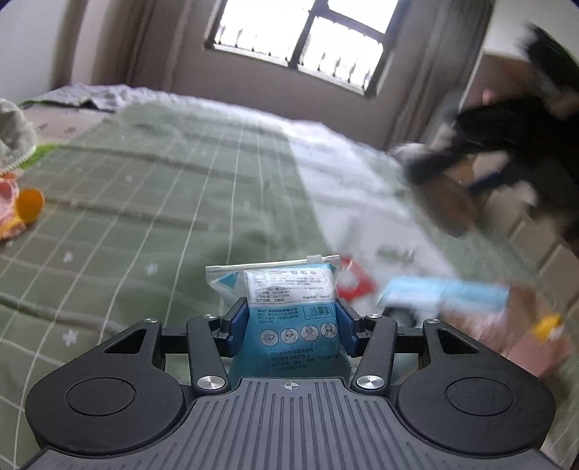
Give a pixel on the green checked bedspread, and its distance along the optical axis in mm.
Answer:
[144, 202], 331 mm

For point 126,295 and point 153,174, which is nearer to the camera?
point 126,295

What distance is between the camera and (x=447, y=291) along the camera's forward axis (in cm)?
29.0

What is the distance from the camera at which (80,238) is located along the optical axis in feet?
0.780

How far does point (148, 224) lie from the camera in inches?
11.72

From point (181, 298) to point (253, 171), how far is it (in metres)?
0.367

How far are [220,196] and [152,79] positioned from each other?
1.760 meters

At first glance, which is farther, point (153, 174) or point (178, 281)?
point (153, 174)

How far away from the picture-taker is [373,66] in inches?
71.02

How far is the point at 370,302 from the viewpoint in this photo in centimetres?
33.0

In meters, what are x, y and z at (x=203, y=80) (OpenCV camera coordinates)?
(-0.642, -1.172, 1.681)

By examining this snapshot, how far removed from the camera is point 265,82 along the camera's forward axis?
1.768m

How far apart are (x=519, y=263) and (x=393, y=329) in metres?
0.971

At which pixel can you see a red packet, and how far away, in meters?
(356,285), 0.346 meters

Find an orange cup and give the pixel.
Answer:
(30,204)

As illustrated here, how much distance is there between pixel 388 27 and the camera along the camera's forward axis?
1.590m

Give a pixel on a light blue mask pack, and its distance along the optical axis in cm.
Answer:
(445,293), 28.9 cm

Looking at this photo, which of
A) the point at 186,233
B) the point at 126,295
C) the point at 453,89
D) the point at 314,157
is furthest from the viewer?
the point at 453,89

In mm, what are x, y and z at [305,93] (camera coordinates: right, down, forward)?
(113, -1101, 1850)

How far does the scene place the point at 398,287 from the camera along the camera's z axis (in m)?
0.350

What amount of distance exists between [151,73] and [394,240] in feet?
6.361
